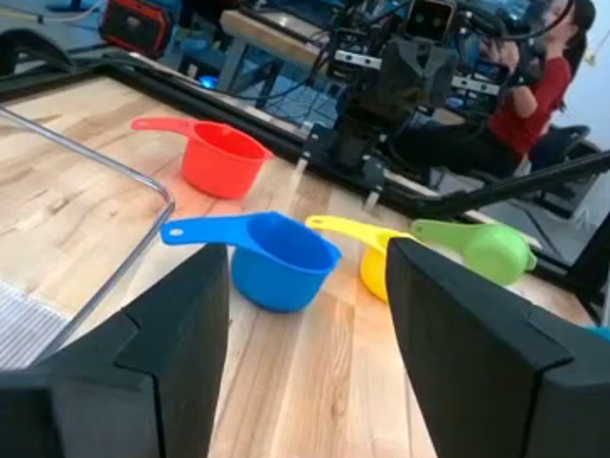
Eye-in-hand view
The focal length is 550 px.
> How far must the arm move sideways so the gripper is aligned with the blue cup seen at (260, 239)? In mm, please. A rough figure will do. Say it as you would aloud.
Eight millimetres left.
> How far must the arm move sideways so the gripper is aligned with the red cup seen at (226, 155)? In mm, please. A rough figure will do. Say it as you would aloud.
Forty-one millimetres left.
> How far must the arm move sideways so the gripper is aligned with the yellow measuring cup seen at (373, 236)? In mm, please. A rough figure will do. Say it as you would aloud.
Ninety-eight millimetres right.
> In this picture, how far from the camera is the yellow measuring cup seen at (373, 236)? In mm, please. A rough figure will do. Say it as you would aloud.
Five hundred ten millimetres.
